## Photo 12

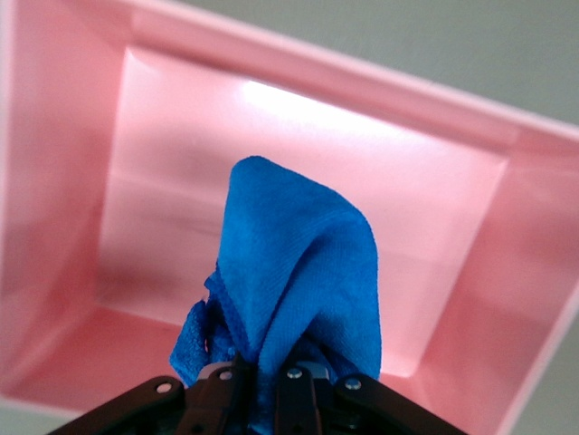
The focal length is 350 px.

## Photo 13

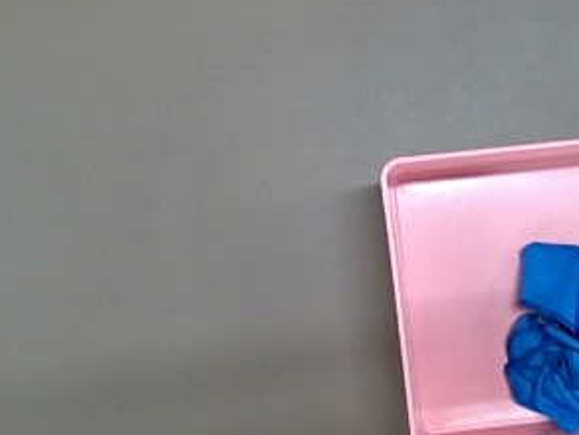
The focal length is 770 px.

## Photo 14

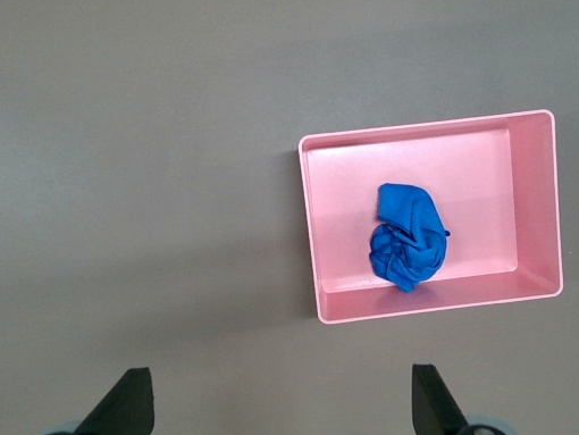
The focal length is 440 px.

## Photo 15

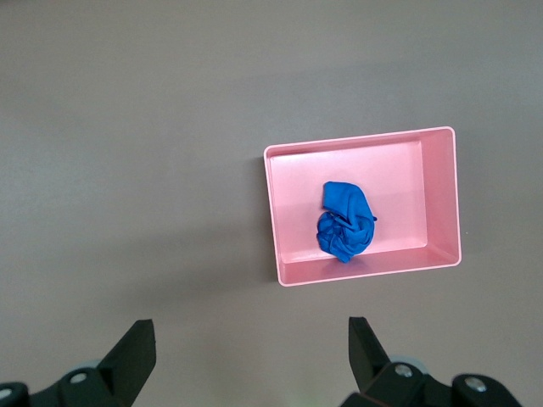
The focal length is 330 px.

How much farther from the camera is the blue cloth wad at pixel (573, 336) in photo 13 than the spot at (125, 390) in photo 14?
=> 436 millimetres
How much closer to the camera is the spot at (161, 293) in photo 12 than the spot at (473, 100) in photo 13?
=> 334 millimetres
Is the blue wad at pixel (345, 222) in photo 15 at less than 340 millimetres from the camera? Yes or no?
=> no
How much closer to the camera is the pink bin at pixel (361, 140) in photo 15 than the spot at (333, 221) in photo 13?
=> 84 millimetres
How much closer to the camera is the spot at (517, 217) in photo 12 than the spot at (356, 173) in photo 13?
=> 391 millimetres
